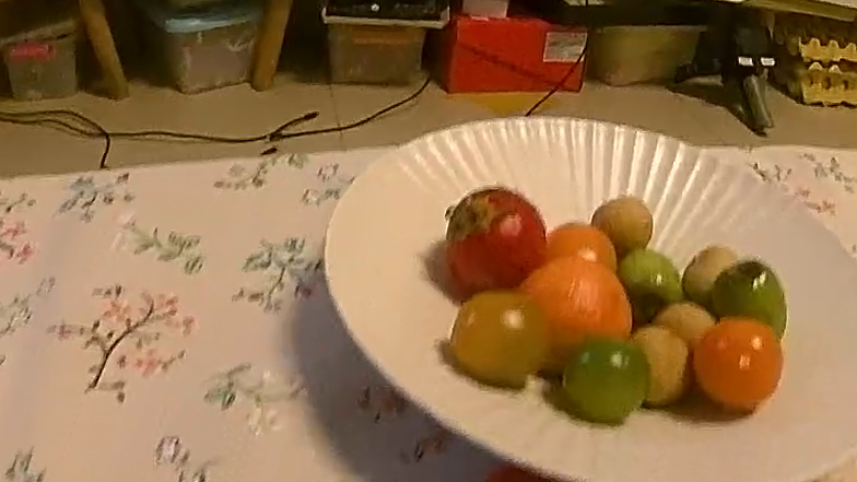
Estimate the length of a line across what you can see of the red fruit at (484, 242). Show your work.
Actual span ≈ 3.4 cm
Opposite edges: (447, 242), (544, 242)
Span in pixels = 544 - 447 = 97 px
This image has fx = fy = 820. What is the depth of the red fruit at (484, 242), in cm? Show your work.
Depth = focal length · actual span / span in pixels = 820 · 3.4 / 97 = 28.7 cm
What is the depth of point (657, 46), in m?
1.274
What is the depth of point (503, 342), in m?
0.246
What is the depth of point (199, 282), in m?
0.312
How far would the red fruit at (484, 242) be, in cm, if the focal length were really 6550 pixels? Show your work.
Depth = focal length · actual span / span in pixels = 6550 · 3.4 / 97 = 229.6 cm
